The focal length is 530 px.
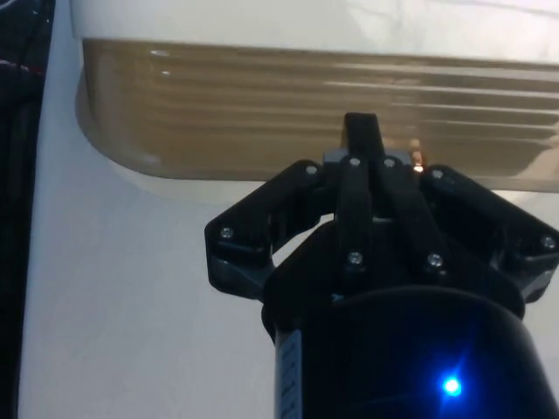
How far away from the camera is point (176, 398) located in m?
0.622

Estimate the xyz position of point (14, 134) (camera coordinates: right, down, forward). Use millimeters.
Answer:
(-602, -190, 1210)

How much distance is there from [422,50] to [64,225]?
416 mm

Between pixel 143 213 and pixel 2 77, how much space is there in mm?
926

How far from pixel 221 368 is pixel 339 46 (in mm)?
462

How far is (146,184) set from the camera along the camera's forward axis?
0.373m

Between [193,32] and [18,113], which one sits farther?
[18,113]

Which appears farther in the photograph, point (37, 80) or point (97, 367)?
point (37, 80)

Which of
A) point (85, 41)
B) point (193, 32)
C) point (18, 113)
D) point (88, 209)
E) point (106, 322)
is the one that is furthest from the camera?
point (18, 113)

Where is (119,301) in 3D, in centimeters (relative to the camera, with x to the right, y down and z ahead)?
(-17.3, 8.9, 57.0)

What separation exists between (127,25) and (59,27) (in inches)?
11.31

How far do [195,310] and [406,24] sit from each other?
421mm

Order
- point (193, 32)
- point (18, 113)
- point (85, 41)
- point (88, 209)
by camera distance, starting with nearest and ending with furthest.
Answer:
point (193, 32) → point (85, 41) → point (88, 209) → point (18, 113)

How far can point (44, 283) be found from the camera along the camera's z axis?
556 mm

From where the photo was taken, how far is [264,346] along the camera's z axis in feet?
1.982

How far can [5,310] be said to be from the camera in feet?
4.498

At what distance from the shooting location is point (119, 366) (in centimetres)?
60.0

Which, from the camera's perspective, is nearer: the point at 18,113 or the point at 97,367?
the point at 97,367

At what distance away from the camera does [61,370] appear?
0.596 m

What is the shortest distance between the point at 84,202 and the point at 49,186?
35 mm

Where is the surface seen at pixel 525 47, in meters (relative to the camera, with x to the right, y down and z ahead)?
(0.107, -0.075, 0.234)

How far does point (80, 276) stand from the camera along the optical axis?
555mm

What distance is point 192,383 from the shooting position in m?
0.616
